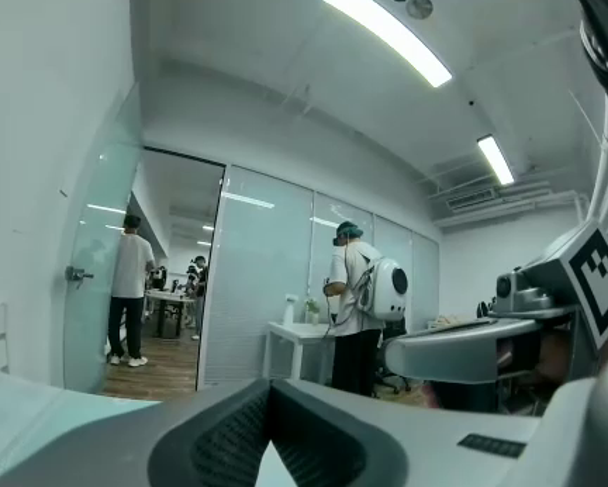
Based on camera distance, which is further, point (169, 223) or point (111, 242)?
point (169, 223)

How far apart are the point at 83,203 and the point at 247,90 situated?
2264 mm

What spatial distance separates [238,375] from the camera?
1724 millimetres

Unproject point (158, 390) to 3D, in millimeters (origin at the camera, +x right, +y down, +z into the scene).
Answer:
(-1264, 1295, 1330)

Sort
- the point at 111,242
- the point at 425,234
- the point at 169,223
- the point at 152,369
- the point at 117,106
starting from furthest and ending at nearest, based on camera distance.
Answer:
the point at 425,234, the point at 169,223, the point at 152,369, the point at 111,242, the point at 117,106

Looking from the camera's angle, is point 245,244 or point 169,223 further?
point 169,223

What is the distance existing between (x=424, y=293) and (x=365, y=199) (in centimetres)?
207.0

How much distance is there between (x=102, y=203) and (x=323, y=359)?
251.5 cm

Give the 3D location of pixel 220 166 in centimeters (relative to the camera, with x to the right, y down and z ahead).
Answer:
(-83.7, -81.2, 204.7)

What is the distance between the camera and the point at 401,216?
3.528 metres

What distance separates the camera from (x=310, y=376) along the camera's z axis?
84.01 inches

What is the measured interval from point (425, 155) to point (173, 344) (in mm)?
4927

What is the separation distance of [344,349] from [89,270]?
70.29 inches

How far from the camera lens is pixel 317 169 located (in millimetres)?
2683

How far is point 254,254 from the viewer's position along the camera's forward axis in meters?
2.050

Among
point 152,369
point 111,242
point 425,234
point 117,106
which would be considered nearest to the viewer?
point 117,106

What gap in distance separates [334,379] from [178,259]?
10.673ft

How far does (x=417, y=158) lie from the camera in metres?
3.249

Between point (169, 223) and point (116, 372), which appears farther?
point (169, 223)

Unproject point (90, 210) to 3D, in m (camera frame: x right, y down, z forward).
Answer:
(-1.204, -0.237, 0.867)

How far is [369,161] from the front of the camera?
10.798 ft

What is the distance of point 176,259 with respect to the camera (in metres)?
3.351

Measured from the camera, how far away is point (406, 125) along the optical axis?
2652 millimetres
